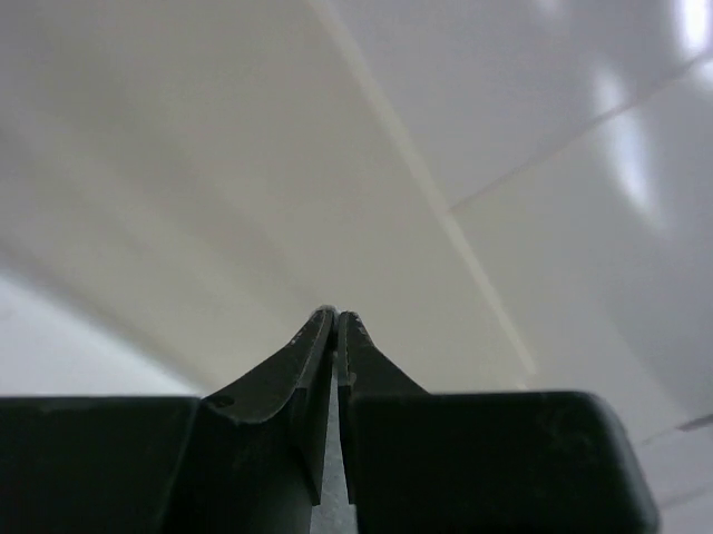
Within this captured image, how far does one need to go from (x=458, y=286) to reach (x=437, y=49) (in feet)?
1.304

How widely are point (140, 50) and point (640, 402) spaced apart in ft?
4.411

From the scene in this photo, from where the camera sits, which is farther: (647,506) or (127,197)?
(127,197)

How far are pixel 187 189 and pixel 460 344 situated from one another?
587mm

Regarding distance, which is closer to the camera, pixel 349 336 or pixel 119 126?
pixel 349 336

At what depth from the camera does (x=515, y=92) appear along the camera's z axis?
0.555 m

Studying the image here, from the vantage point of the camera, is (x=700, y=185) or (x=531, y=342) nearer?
(x=700, y=185)

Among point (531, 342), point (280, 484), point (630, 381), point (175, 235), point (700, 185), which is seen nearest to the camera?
point (280, 484)

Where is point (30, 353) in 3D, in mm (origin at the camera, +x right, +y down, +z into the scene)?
(-404, 102, 546)

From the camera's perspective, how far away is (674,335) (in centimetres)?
97.3

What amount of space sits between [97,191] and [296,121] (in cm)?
27.3

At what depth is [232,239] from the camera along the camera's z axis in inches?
24.93

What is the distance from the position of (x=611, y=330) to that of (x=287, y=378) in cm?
102.2

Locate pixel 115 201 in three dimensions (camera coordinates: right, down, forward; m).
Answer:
(-0.307, -0.094, 0.569)

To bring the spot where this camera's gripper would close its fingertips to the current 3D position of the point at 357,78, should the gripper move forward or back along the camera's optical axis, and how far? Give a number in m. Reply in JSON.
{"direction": "forward", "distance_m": 0.374}

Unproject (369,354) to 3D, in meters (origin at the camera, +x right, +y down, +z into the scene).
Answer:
(0.005, 0.019, 0.102)

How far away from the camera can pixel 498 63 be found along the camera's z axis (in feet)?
1.731

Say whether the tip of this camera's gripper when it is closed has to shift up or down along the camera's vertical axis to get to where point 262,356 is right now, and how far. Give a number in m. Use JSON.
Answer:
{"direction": "down", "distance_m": 0.136}

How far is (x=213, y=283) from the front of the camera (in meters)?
0.675

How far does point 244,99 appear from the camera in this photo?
51.7 cm

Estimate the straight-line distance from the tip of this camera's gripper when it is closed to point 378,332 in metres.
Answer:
0.666

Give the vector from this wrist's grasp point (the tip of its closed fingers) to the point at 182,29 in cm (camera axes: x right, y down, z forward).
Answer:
(-17.4, -27.9, 31.3)

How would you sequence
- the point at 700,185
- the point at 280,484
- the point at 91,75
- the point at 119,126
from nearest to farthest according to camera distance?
the point at 280,484 < the point at 91,75 < the point at 119,126 < the point at 700,185

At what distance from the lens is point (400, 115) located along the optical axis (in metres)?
0.557

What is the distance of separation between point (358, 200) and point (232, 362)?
386 millimetres

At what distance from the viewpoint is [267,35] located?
48.0 centimetres

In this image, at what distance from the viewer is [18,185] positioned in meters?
0.535
